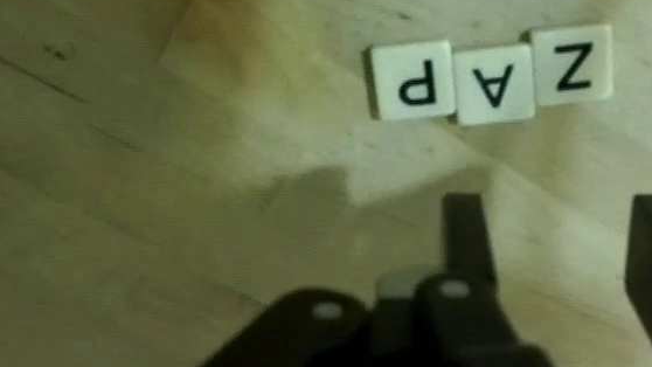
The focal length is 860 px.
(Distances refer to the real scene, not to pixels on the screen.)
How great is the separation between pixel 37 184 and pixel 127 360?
0.190ft

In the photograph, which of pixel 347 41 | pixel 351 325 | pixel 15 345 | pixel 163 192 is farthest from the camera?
pixel 15 345

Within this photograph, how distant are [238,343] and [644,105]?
0.133 m

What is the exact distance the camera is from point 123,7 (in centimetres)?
20.1

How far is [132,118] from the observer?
0.702ft

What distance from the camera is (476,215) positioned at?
15.4 cm

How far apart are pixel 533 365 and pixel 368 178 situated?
0.398 feet

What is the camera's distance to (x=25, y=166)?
0.222m

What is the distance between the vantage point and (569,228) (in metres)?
0.221

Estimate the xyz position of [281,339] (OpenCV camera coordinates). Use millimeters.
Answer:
(-6, 20, 114)

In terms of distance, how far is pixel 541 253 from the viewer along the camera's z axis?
22.5 cm

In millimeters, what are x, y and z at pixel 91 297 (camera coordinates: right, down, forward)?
(-63, 31, 239)

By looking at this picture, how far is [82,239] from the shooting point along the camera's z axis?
23.1cm

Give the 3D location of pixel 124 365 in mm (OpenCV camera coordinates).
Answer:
(-56, 51, 249)

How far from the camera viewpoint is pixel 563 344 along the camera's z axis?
9.37 inches

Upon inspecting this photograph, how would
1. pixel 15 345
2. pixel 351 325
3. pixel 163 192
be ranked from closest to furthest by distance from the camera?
pixel 351 325 < pixel 163 192 < pixel 15 345

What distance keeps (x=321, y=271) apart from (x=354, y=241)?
0.013 m

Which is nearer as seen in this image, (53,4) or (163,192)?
(53,4)

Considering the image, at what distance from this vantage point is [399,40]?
201mm

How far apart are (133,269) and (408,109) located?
0.086 m

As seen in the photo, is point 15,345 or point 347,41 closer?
point 347,41
